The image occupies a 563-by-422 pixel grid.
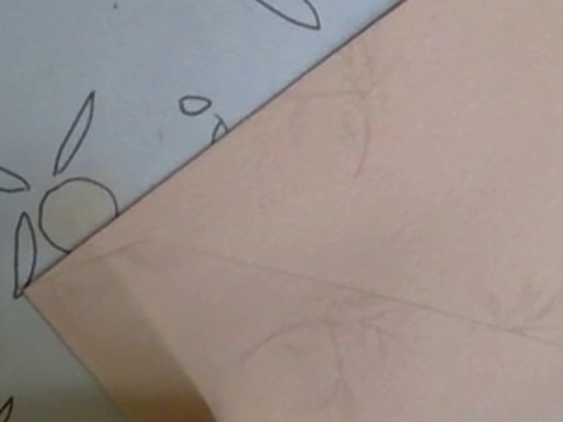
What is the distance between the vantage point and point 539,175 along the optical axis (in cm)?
10.6

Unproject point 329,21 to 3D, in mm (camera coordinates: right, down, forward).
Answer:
(6, -23, 90)

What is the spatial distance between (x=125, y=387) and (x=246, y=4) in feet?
0.158

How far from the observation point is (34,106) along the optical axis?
0.077 m

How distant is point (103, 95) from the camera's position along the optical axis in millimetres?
80

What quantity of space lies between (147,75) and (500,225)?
0.054 metres

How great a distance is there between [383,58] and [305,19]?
0.038 ft

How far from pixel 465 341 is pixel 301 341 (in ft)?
0.084

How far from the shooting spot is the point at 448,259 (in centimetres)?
10.3

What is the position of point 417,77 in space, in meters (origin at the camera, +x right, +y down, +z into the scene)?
(0.017, -0.017, 0.096)

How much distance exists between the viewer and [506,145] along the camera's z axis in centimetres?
10.3

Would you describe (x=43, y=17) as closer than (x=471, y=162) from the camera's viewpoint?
Yes

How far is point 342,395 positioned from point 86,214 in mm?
43

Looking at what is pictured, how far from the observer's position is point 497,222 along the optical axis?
0.105m

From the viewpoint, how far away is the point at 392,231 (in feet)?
0.322

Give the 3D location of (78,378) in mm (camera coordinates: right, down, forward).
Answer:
(-24, 20, 85)

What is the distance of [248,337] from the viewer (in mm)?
92

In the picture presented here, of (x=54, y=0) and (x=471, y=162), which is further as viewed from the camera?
(x=471, y=162)

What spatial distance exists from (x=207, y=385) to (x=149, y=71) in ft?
0.130

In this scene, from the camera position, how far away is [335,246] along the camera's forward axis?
9.5 centimetres
